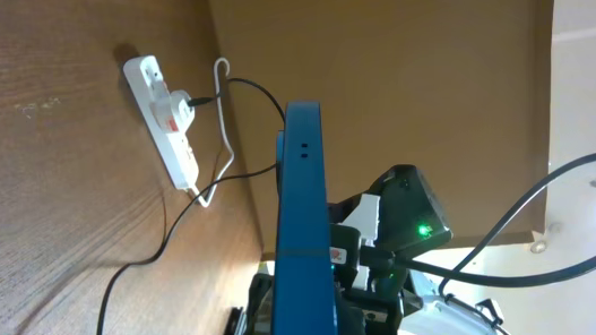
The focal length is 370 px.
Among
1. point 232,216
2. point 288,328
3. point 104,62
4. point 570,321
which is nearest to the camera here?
point 288,328

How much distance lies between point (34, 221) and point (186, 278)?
0.965 ft

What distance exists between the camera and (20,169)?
313mm

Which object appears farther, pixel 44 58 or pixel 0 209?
pixel 44 58

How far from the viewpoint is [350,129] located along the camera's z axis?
93.9cm

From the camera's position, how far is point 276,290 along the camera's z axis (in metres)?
0.08

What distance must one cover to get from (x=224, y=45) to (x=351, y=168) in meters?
0.45

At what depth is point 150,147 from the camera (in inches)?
20.86

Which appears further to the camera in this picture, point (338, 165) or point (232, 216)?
point (338, 165)

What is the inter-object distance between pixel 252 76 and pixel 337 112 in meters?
0.23

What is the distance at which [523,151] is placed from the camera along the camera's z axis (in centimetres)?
91.0

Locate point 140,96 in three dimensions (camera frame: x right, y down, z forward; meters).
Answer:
(-0.214, -0.096, 0.506)

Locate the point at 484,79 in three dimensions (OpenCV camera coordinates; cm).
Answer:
(44.7, -21.0, 86.7)

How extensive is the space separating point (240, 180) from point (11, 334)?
0.66m

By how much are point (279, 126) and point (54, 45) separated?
0.62 meters

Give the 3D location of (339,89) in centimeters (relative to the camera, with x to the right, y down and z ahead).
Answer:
(10.4, -19.2, 91.3)

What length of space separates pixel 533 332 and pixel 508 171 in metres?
2.62

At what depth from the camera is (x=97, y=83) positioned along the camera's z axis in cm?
43.1

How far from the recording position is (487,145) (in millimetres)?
915

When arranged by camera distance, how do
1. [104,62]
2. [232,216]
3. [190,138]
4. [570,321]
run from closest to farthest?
[104,62] → [190,138] → [232,216] → [570,321]

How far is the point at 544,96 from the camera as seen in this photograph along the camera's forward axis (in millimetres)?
864

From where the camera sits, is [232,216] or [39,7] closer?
[39,7]

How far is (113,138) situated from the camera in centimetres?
44.6
